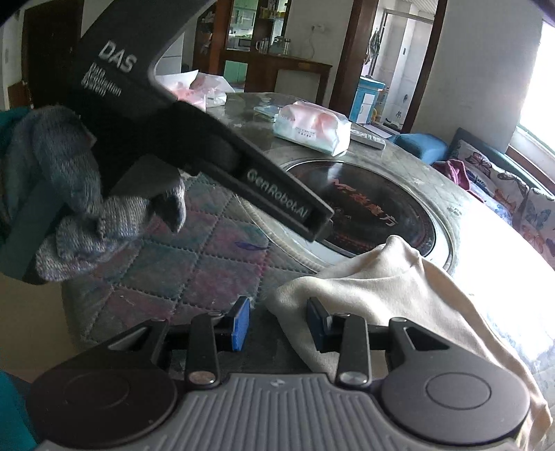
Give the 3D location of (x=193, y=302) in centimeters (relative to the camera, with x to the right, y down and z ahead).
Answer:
(-6.2, 4.4, 17.4)

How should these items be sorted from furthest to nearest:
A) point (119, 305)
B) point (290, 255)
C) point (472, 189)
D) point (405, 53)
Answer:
point (405, 53) → point (472, 189) → point (290, 255) → point (119, 305)

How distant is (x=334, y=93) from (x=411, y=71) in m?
2.24

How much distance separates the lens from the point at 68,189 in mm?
81

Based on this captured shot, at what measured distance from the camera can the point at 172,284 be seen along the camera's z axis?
182 mm

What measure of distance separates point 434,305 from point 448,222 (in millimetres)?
215

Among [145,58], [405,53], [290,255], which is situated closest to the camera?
[145,58]

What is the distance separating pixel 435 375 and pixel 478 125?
6.764ft

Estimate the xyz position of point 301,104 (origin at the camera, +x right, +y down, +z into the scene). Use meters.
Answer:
(0.042, -0.249, 0.419)

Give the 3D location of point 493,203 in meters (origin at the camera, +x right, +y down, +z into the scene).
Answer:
(1.284, -0.223, 1.125)

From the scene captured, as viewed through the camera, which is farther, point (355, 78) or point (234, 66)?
point (234, 66)

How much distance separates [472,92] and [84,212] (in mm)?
2140

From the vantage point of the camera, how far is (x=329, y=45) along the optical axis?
6.209 feet

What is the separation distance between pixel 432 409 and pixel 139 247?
0.23 m

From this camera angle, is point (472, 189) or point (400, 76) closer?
point (472, 189)

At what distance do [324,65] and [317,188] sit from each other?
2296 mm

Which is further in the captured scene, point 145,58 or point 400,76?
point 400,76

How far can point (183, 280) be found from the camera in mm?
186

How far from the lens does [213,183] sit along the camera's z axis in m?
0.29

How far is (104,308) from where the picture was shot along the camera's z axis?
15.3 cm

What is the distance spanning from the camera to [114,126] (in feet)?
0.27

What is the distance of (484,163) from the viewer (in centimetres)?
121.3

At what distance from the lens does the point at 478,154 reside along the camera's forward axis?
1240mm
